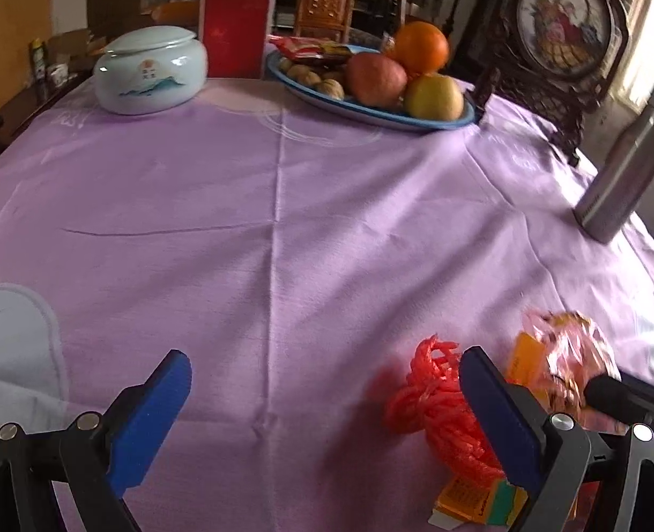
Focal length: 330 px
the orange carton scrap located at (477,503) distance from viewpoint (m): 0.106
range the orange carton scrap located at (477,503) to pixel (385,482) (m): 0.044
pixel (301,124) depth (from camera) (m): 0.316
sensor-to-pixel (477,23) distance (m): 1.476
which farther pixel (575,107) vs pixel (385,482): pixel (575,107)
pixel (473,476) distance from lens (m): 0.107
